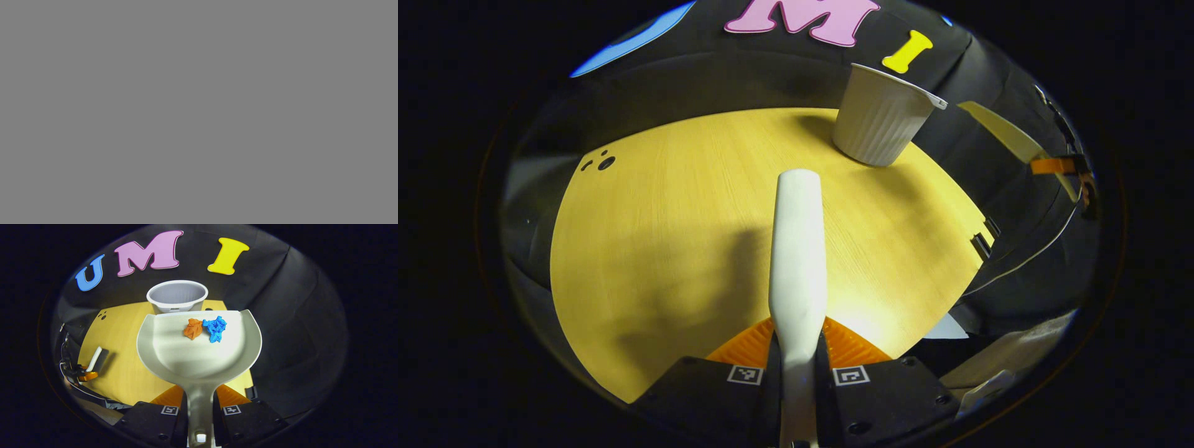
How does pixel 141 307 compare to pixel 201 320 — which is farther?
pixel 141 307

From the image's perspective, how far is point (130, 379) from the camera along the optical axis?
30.7 cm

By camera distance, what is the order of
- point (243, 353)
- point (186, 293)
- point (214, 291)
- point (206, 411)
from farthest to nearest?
1. point (214, 291)
2. point (186, 293)
3. point (243, 353)
4. point (206, 411)

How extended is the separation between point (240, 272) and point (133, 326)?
2.149ft

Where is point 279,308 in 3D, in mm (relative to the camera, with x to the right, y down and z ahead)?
(450, -195, 402)

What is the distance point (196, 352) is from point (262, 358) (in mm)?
583

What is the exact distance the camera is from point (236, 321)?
189 mm

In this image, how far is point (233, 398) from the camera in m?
0.09

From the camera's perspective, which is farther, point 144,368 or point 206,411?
point 144,368

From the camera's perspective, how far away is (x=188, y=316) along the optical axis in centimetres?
19.3

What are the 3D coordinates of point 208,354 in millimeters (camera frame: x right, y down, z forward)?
(15, 31, 166)

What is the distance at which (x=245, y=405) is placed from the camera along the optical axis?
0.06 meters

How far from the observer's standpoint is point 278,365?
0.43 metres

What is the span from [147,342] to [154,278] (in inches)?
17.45

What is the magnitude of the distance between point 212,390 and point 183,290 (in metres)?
0.45

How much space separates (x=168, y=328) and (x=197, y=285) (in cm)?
29.3

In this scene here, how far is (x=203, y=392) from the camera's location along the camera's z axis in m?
0.10

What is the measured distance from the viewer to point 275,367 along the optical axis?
0.45 metres

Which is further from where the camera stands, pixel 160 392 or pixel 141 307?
pixel 141 307

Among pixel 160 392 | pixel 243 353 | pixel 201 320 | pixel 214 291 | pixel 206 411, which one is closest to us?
pixel 206 411

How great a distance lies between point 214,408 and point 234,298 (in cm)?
67.7

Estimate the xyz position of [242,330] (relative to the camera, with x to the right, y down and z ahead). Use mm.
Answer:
(84, -18, 181)

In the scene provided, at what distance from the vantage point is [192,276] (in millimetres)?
407
